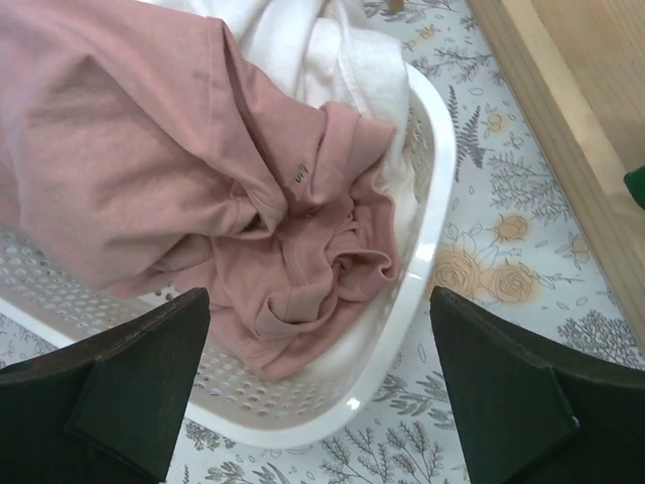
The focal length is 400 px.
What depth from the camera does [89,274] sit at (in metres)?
0.218

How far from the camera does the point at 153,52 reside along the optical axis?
0.189 metres

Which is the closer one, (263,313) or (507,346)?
(507,346)

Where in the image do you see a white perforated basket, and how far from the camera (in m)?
(432, 231), 0.207 m

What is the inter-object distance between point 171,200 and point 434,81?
0.225 m

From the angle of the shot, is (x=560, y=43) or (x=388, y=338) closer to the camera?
(x=388, y=338)

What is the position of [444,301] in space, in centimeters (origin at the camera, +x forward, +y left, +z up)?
(13.3, -4.1, -1.9)

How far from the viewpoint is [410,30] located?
32.4 centimetres

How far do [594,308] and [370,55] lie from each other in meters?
0.215

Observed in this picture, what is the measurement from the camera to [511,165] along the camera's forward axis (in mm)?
286

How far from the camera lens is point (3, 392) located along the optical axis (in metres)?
0.054

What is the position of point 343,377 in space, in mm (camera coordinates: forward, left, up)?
(267, -14, -89)

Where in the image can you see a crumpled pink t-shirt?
(191, 161)

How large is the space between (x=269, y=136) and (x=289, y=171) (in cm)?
2.2

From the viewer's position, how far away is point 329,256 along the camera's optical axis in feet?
0.791

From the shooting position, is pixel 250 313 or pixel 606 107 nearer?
pixel 250 313

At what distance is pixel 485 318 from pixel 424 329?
0.181 meters

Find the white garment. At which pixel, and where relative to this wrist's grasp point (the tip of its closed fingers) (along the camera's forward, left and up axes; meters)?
[292, 46], offset (0.083, 0.016, 0.137)

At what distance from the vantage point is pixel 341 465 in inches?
11.18

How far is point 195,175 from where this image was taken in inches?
8.27
